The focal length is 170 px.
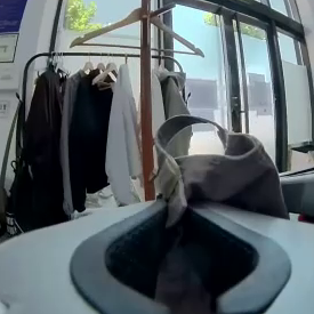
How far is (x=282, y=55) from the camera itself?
1.742 m

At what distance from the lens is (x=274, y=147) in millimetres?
1885

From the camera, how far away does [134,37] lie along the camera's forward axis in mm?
1255

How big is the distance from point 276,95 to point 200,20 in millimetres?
1326

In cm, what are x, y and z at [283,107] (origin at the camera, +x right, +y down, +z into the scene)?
(159.3, -55.8, 177.0)

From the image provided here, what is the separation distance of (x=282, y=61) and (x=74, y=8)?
2.524 meters

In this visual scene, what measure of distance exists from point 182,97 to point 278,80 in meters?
1.763

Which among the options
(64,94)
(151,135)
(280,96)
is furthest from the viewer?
(280,96)

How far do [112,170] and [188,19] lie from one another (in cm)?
154.9

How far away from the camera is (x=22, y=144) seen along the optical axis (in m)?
0.872

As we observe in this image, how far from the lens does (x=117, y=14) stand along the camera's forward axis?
1.165 metres

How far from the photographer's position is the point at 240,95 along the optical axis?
1.571m

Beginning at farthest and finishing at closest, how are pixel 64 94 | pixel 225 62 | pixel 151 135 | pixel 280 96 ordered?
pixel 280 96 > pixel 225 62 > pixel 64 94 > pixel 151 135

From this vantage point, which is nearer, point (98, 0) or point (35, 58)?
point (35, 58)

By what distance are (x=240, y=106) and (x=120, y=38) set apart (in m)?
1.337

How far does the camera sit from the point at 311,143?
2.149 meters

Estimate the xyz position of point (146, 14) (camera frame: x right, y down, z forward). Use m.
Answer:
(-0.039, -0.405, 0.388)

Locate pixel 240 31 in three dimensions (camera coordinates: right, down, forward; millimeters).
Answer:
(934, -1383, 1461)

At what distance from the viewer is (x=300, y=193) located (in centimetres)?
10.3

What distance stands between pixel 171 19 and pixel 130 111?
1.135 metres

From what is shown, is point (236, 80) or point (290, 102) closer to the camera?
point (236, 80)

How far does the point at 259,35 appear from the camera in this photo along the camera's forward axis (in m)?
1.584

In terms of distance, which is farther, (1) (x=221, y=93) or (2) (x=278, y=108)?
(2) (x=278, y=108)
